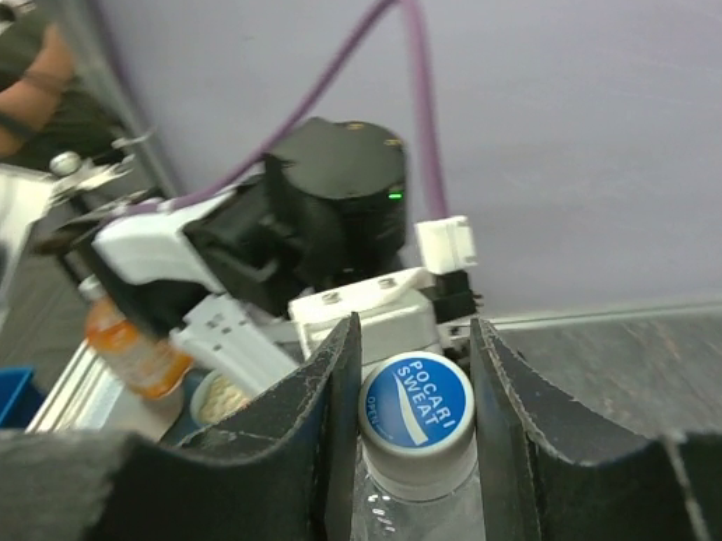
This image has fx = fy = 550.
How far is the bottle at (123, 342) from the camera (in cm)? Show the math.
Physical size ≈ 15.8 cm
Edges: (89, 313), (175, 386)
Size in the image = sqrt((175 - 89)^2 + (386 - 313)^2) = 113 px
Depth = focal length * physical size / size in the image = 550 * 15.8 / 113 = 76.9 cm
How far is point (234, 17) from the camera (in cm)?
58.3
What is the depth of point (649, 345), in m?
0.731
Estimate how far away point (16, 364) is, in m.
2.110
